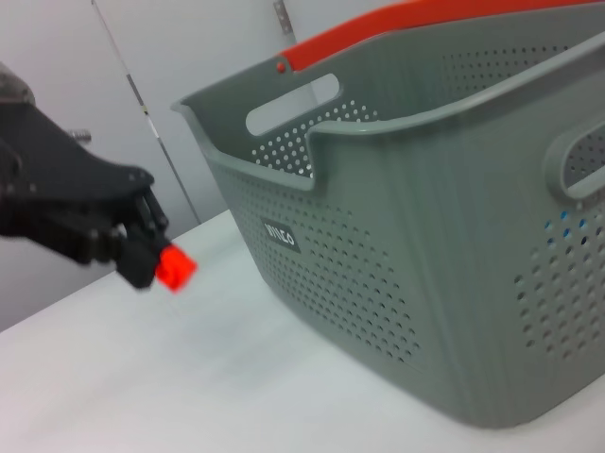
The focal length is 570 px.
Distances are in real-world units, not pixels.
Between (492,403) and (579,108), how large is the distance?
0.158m

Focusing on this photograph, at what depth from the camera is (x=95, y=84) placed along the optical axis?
30.25 inches

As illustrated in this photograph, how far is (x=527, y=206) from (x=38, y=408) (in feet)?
1.509

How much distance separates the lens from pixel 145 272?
1.110 feet

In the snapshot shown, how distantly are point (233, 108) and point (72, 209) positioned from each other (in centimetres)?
24.9

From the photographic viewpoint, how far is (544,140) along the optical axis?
0.825 ft

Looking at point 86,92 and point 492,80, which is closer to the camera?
point 492,80

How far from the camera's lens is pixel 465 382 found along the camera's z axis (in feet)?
1.000

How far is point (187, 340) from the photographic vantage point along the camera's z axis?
532mm

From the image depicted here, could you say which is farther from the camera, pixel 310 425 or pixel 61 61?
pixel 61 61

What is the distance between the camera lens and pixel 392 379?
1.237ft

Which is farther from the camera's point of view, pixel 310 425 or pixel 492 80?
pixel 492 80

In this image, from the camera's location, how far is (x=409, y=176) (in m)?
0.247

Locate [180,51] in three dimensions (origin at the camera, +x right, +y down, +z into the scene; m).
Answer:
(-0.176, -0.246, 0.794)

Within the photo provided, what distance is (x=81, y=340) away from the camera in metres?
0.606

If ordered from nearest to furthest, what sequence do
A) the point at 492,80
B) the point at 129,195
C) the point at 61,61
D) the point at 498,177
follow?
the point at 498,177, the point at 129,195, the point at 492,80, the point at 61,61

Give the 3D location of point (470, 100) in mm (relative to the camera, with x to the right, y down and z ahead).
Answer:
(64, -51, 226)

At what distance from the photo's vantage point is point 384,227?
280 millimetres

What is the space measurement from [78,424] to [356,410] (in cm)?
24.4

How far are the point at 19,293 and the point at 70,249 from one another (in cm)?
57.4

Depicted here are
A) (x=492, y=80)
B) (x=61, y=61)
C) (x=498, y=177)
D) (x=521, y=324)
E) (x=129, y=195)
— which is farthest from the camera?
(x=61, y=61)

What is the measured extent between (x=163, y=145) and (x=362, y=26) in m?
0.376

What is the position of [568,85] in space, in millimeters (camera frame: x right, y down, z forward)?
(110, -61, 245)
